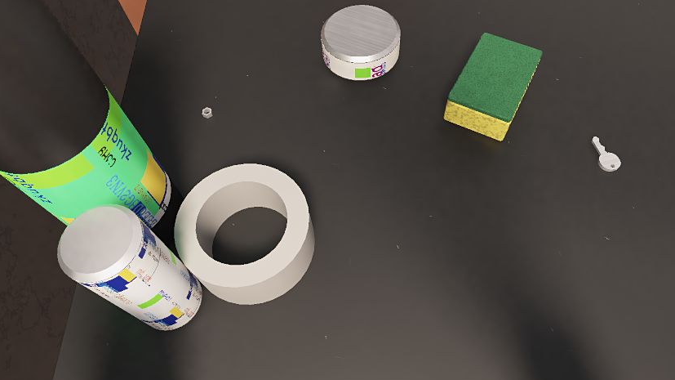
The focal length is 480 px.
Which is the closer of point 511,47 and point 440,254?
point 440,254

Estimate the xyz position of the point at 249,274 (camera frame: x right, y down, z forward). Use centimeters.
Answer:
(-6.8, 6.5, 37.3)

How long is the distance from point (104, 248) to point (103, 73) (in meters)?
0.776

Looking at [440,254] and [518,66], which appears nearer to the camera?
[440,254]

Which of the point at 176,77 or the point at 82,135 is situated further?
the point at 176,77

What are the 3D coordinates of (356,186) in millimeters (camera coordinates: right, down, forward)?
(18, -3, 460)

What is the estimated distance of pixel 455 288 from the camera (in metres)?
0.407

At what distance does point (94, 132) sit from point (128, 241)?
74mm

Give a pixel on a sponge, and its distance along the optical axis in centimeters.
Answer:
[491, 86], 46.4 centimeters

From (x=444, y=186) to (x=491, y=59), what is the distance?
0.459ft

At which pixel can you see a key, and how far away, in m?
(606, 157), 0.456 m

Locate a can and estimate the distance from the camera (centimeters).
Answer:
[361, 42], 50.3 centimeters

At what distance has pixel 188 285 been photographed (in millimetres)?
379

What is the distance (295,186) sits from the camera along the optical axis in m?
0.409

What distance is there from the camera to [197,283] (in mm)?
407

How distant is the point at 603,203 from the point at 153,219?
15.65 inches

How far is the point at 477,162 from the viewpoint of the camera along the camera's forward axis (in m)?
0.466

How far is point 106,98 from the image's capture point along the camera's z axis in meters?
0.321

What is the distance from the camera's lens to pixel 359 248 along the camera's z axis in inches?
16.91

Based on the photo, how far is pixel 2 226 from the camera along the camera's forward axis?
66.2cm
